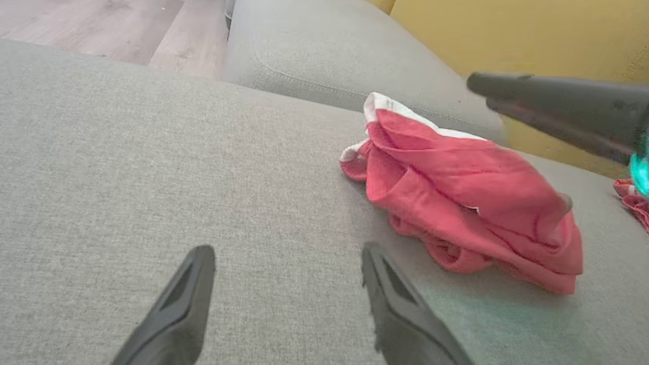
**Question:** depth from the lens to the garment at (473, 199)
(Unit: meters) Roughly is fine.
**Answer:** 0.24 m.

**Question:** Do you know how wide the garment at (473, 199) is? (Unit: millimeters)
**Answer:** 90 mm.

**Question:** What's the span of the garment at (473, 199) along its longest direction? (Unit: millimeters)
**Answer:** 181 mm.

